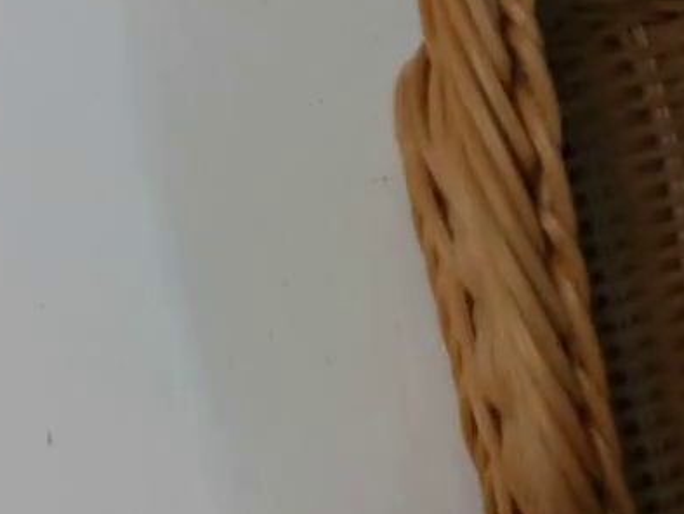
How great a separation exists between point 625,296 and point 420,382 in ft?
0.159

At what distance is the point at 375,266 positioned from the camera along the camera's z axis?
0.223 m

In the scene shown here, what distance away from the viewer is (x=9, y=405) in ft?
0.632

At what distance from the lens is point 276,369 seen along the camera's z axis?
0.212 m

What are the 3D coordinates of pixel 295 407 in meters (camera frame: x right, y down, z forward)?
(-0.009, 0.030, 0.212)

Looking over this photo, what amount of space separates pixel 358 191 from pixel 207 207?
0.033m

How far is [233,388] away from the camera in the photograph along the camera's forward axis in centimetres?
20.8

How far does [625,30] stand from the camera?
0.773ft

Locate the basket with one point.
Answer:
[511,369]

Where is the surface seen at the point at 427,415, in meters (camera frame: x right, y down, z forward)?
(0.018, 0.034, 0.223)

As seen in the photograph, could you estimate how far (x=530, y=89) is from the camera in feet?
0.577

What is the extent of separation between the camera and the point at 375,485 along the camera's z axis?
21.6cm

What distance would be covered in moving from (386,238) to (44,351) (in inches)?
2.89

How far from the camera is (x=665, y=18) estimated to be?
23.9cm
